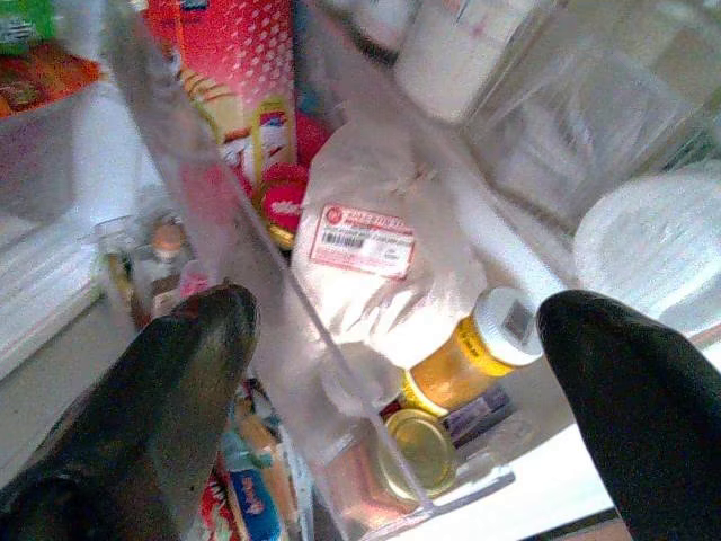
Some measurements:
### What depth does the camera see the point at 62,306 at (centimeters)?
It's about 66.1 cm away.

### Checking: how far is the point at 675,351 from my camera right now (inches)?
The camera is 2.7 in from the point at 675,351.

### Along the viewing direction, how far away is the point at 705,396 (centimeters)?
Maybe 6.0 cm.

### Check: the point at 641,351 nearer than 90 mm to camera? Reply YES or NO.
YES.

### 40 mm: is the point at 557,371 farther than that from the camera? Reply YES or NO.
YES.

